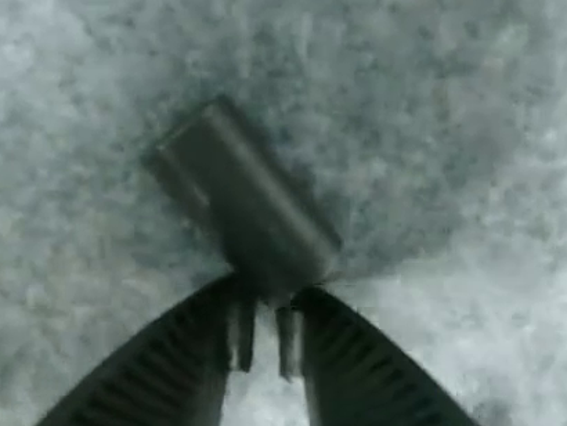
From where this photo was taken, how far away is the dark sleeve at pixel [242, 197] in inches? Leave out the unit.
4.2
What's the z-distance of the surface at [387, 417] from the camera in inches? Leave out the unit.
3.6
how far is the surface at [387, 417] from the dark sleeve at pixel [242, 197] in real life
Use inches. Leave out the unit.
1.6
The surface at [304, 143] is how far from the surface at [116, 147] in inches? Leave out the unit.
1.3
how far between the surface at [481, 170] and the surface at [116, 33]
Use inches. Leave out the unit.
2.7
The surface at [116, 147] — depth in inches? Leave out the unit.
4.3
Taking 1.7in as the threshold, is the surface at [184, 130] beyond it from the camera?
Yes.
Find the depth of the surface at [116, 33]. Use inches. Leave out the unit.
4.1
